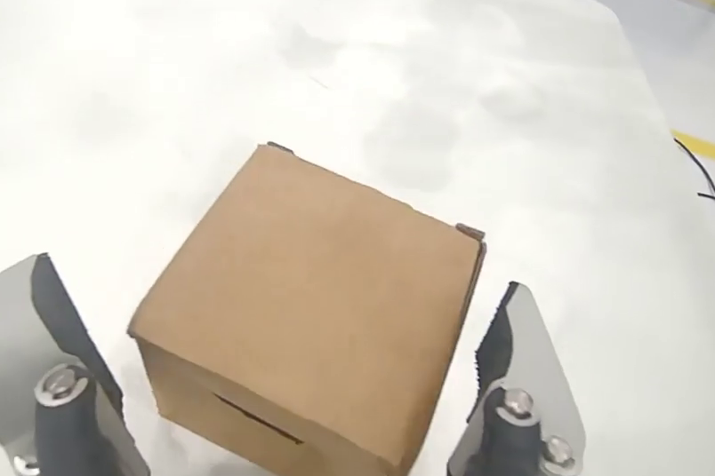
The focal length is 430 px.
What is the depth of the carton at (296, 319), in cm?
10.8
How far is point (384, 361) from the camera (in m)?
0.10
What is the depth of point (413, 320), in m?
0.11
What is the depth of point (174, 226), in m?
0.22
